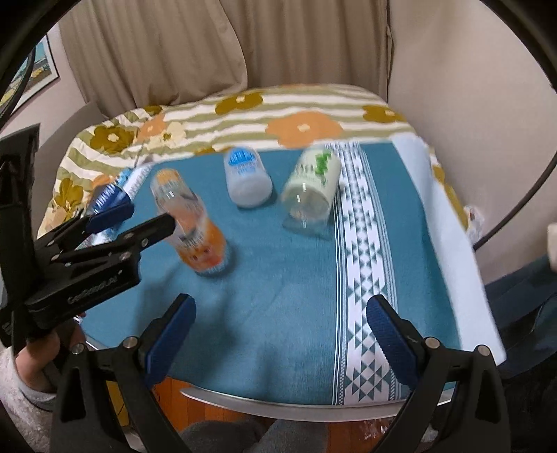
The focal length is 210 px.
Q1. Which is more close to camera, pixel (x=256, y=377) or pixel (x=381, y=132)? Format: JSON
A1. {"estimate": "pixel (x=256, y=377)"}

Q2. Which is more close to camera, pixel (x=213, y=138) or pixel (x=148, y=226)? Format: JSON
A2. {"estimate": "pixel (x=148, y=226)"}

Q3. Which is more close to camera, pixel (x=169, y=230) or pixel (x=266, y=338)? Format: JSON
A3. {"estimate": "pixel (x=169, y=230)"}

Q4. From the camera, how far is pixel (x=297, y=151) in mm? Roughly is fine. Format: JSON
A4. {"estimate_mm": 374}

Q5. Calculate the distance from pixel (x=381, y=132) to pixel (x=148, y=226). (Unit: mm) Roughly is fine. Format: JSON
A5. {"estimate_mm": 806}

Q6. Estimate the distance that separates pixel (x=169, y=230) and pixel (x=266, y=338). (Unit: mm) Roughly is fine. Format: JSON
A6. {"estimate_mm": 143}

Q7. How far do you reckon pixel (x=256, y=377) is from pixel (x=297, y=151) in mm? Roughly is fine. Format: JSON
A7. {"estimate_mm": 360}

